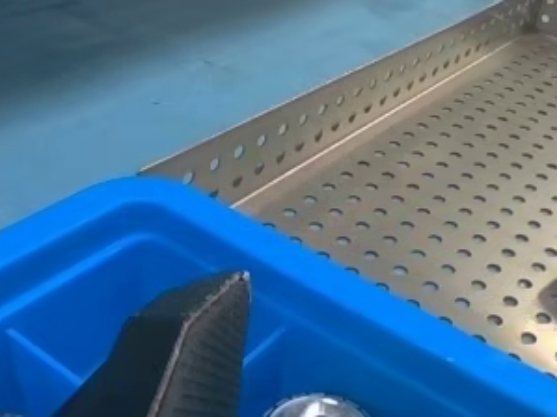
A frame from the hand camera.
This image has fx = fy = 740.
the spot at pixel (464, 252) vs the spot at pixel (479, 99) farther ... The spot at pixel (479, 99).
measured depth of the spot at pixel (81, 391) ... 7.5 centimeters.
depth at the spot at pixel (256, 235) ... 21.7 centimeters.
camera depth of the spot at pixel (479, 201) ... 35.2 centimeters.
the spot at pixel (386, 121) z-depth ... 40.8 centimeters.
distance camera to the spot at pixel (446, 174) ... 36.8 centimeters.
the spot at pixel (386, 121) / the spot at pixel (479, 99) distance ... 7.5 centimeters.
